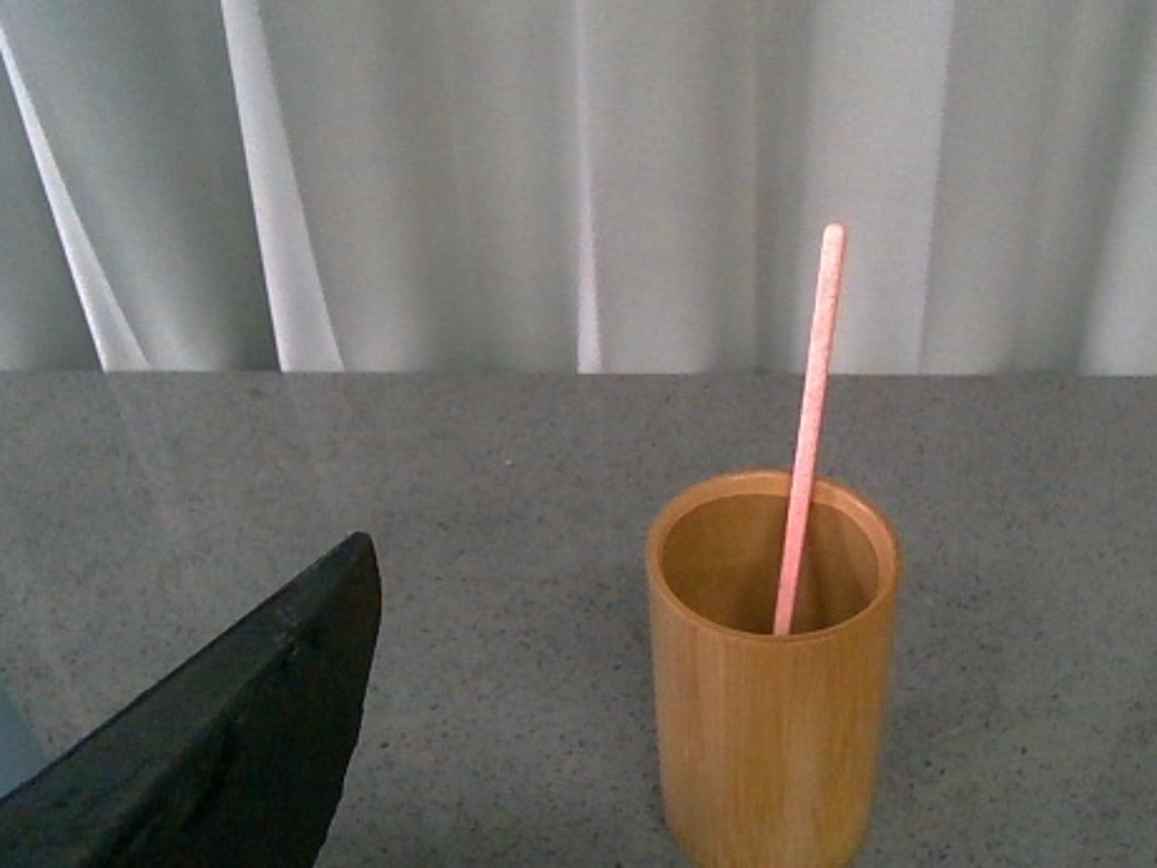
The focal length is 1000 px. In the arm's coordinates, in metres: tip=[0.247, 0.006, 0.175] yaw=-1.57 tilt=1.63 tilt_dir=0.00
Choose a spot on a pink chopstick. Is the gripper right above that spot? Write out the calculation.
Pink chopstick: pixel (829, 277)
Going straight down, the gripper lands: below the image
Gap right in the image ≈ 0.038 m
Gap up in the image ≈ 0.238 m
Image right, in the arm's axes = (cos(yaw), sin(yaw)) = (cos(-1.57), sin(-1.57)) = (0.001, -1.000)
Image up, in the arm's axes = (-sin(yaw), cos(yaw)) = (1.000, 0.001)
Move = gap right * image right + gap up * image up = 0.038 * (0.001, -1.000) + 0.238 * (1.000, 0.001) = (0.238, -0.038) m
Target = tip + move = (0.247, 0.006) + (0.238, -0.038) = (0.485, -0.032) m
Distance to move = sqrt(0.238^2 + (-0.038)^2) = 0.241 m
Lined up (within 0.02 m)? 0.241 >= 0.02, so no
